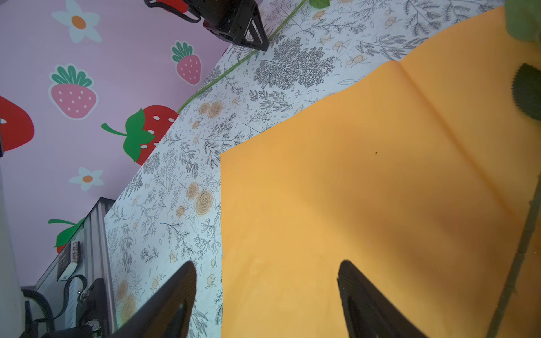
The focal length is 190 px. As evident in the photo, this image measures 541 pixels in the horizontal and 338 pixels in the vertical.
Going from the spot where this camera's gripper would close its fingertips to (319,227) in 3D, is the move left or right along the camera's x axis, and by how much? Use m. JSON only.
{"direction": "right", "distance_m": 0.058}

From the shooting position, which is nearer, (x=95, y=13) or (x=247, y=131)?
(x=247, y=131)

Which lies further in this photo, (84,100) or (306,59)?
(84,100)

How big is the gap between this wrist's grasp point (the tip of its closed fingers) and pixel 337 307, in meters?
0.126

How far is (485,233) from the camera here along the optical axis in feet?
0.477

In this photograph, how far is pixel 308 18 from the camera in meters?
0.352

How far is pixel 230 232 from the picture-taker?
263 mm

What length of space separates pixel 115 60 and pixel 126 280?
16.12 inches

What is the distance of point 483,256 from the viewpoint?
0.142 metres

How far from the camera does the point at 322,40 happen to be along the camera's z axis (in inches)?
12.32

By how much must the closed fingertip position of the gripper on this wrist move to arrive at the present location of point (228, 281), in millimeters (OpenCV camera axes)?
(-47, 86, 143)

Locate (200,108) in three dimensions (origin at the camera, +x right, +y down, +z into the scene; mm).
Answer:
(-148, -118, 424)

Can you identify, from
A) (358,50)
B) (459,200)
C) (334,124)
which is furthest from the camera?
(358,50)

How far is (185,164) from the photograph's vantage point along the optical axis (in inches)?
14.75

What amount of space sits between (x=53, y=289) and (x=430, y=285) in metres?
0.690

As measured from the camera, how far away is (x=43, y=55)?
1.106 ft

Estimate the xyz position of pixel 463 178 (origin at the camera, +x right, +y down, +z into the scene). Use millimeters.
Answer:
(170, 11, 163)

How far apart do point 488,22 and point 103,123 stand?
2.140 ft

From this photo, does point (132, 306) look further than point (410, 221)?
Yes

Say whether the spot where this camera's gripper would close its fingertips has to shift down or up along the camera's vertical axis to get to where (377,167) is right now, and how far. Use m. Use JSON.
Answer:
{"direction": "up", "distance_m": 0.048}

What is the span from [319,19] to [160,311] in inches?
16.42

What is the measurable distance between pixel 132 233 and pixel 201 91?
0.321 m

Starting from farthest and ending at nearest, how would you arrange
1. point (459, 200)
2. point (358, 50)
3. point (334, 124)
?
1. point (358, 50)
2. point (334, 124)
3. point (459, 200)

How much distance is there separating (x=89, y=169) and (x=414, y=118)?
64.6 cm

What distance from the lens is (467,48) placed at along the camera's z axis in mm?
195

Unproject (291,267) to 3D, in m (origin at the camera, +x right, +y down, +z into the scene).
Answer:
(0.027, 0.104, 0.206)

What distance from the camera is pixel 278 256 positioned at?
0.218m
